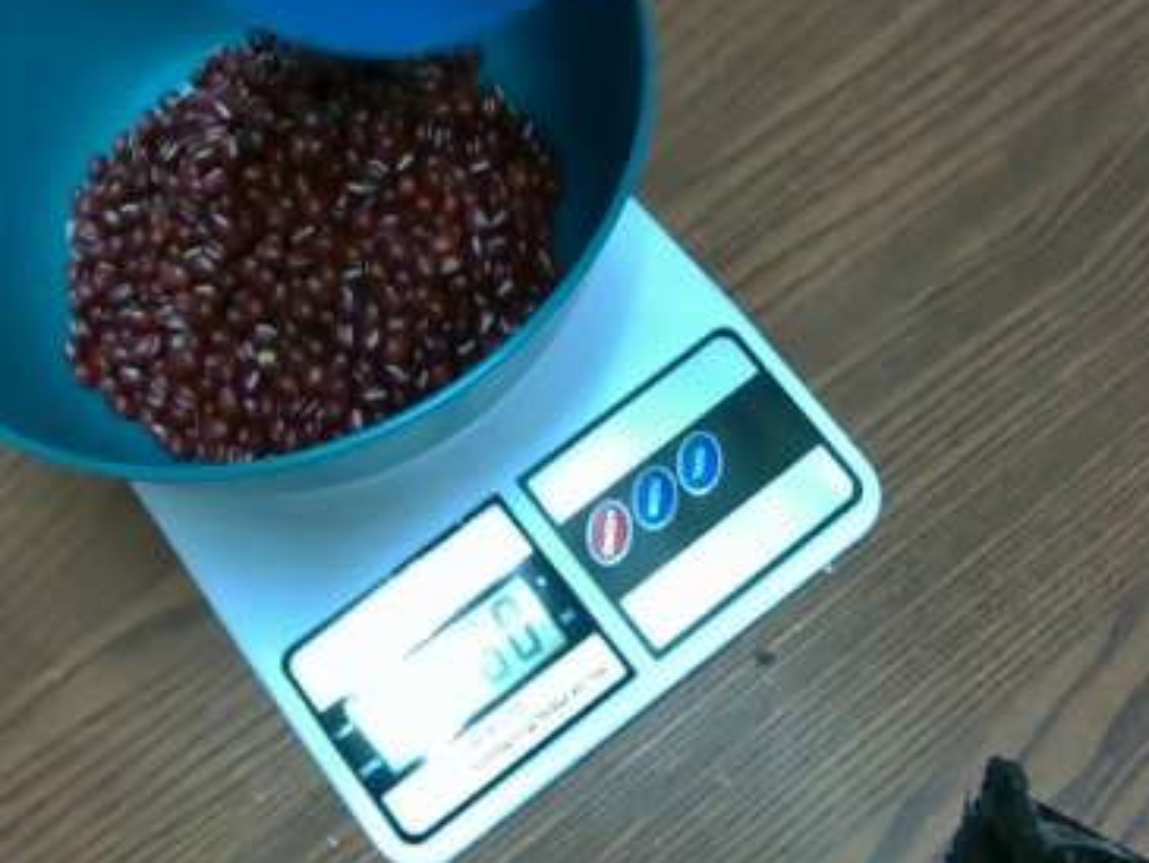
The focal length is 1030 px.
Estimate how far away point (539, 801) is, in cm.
25.4
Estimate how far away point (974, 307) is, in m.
0.282
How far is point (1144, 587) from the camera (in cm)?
25.6
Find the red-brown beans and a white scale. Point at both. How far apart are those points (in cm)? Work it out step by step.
Red-brown beans: at (310, 240), depth ≈ 23.9 cm
White scale: at (543, 618), depth ≈ 25.0 cm
Gap across the image ≈ 10.5 cm
Depth gap = 25.0 - 23.9 = 1.1 cm
Total distance = √(gap across the image² + depth gap²) = √(10.5² + 1.1²) = 10.6 cm
